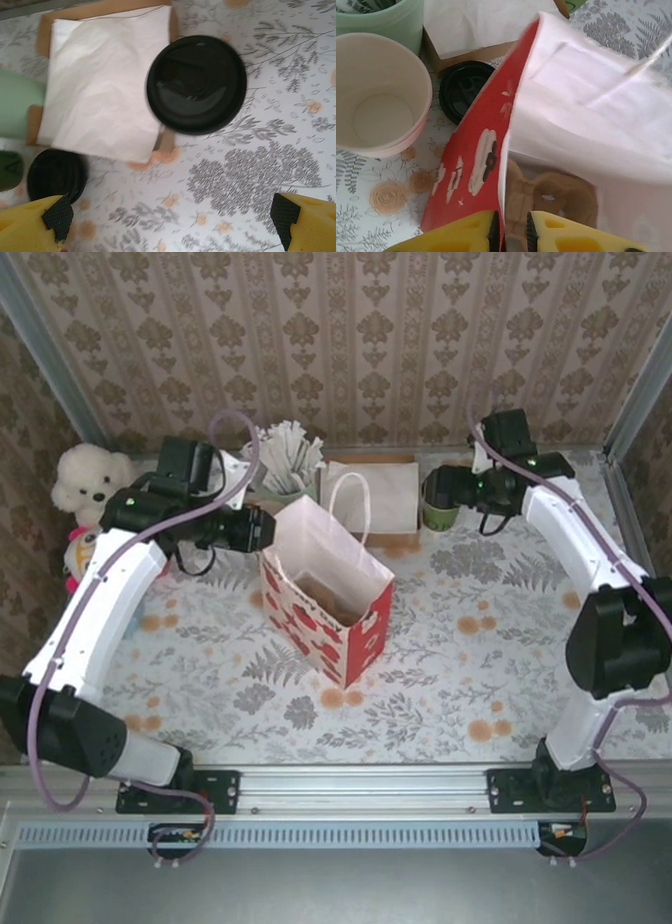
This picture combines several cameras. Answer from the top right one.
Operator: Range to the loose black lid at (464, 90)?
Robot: 13.8 in.
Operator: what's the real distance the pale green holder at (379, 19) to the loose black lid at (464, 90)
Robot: 6.2 in.
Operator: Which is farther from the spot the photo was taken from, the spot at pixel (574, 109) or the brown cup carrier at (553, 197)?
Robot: The brown cup carrier at (553, 197).
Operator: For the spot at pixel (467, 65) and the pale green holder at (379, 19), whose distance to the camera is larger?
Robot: The spot at pixel (467, 65).
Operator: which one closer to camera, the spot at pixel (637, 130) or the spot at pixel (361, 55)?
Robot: The spot at pixel (637, 130).
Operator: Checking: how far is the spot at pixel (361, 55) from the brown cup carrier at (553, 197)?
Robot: 10.7 in.
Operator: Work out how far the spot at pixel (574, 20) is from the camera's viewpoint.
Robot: 18.1 in.
